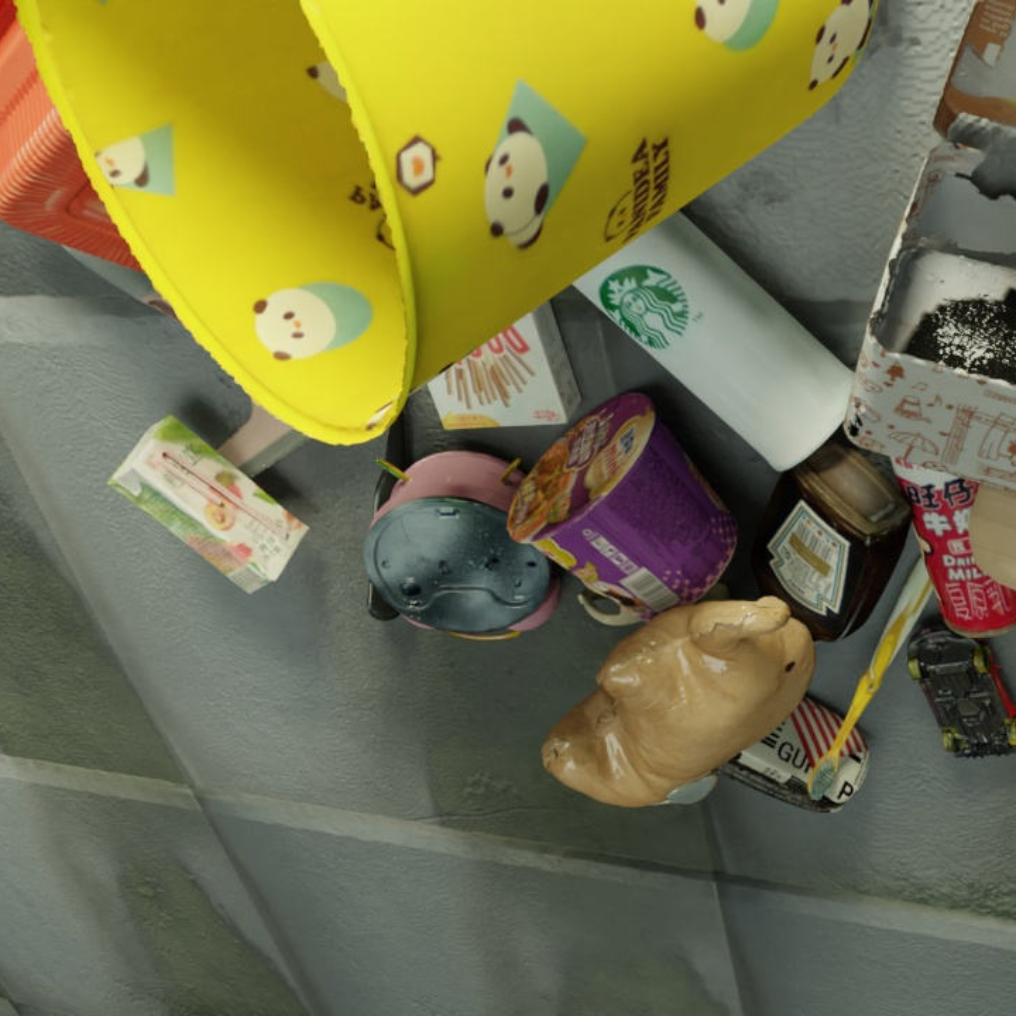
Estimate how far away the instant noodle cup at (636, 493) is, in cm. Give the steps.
Edge pixels: (575, 422), (700, 600)
True size parallel to the image plane: about 12.6 cm
Size in the image = sqrt((700 - 575)^2 + (600 - 422)^2) = 218 px
Focal length: about 1290 px
Depth = focal length * true size / size in the image = 1290 * 12.6 / 218 = 74.6 cm
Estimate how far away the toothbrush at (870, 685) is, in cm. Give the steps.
Edge pixels: (927, 569), (813, 799)
True size parallel to the image plane: about 15.6 cm
Size in the image = sqrt((927 - 813)^2 + (799 - 569)^2) = 257 px
Depth = focal length * true size / size in the image = 1290 * 15.6 / 257 = 78.3 cm
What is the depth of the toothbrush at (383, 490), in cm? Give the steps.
Edge pixels: (399, 417), (381, 622)
True size parallel to the image plane: about 13.6 cm
Size in the image = sqrt((399 - 381)^2 + (622 - 417)^2) = 206 px
Depth = focal length * true size / size in the image = 1290 * 13.6 / 206 = 85.2 cm
